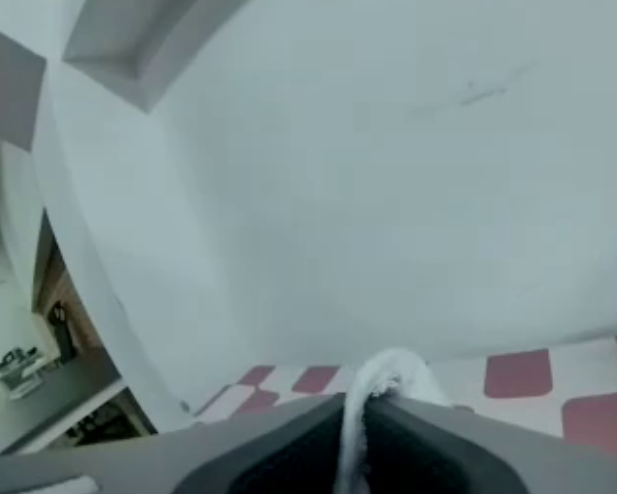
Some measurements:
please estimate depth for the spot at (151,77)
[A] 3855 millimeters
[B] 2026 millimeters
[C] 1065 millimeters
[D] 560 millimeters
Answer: D
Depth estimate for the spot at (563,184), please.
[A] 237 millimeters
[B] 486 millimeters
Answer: A
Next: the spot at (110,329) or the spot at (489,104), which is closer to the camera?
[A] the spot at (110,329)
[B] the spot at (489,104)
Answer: B
